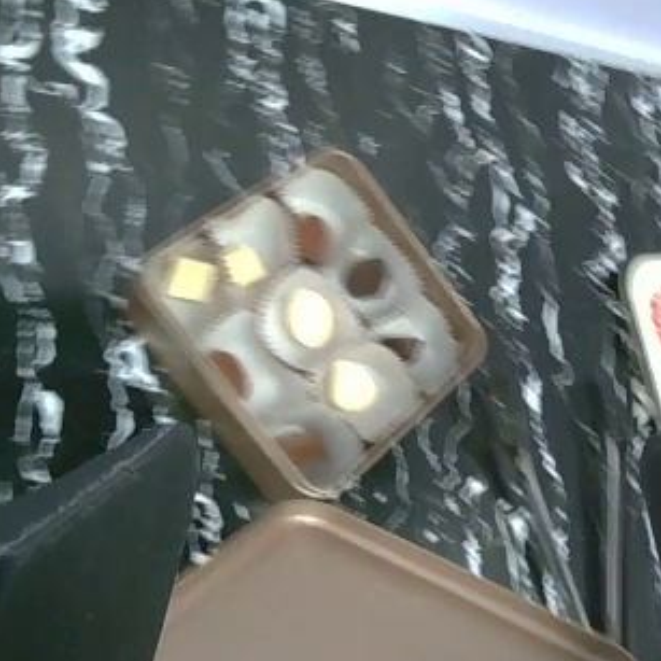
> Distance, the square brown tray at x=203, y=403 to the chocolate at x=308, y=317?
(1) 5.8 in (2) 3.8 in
(2)
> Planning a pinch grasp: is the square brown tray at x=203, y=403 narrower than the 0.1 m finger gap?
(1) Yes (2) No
(2)
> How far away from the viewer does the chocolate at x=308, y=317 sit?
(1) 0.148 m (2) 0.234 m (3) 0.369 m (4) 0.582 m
(4)
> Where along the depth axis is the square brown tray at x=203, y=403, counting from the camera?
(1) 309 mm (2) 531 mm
(2)
